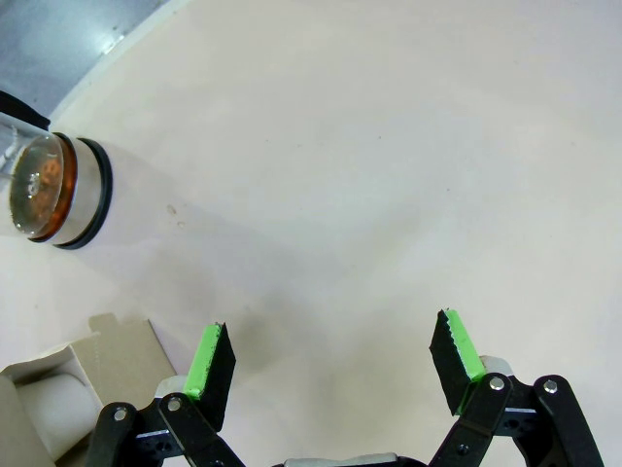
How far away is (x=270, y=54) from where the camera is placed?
25.3 cm

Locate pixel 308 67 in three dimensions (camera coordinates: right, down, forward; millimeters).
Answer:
(-2, -130, 248)

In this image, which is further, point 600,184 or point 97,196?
point 97,196

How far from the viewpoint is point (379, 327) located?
0.230m

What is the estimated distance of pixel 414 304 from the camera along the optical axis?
8.95 inches

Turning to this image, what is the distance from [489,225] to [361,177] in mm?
96

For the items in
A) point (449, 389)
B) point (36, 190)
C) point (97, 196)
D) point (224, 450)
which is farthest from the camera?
point (97, 196)

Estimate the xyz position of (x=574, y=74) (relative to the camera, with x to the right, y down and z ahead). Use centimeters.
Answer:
(22.5, -14.0, 21.6)

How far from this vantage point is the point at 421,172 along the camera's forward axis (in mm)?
232

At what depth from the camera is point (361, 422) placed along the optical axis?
22.7cm

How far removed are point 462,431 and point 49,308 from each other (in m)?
0.355

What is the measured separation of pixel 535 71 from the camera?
222mm

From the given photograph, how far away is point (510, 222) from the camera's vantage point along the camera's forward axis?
220mm

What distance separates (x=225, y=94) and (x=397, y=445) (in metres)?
0.295

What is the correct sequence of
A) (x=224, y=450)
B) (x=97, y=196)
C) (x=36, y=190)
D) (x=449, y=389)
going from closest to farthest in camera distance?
1. (x=224, y=450)
2. (x=449, y=389)
3. (x=36, y=190)
4. (x=97, y=196)

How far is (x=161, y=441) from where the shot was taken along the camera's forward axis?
0.084m

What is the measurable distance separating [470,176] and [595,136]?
127 mm

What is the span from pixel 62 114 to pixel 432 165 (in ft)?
1.155

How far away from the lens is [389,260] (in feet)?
0.759

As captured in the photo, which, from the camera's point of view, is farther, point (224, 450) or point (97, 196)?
point (97, 196)

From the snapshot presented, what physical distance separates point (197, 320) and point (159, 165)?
0.410ft

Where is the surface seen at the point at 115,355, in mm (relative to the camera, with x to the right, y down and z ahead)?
(-123, 74, 191)

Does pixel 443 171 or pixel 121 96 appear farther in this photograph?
pixel 121 96
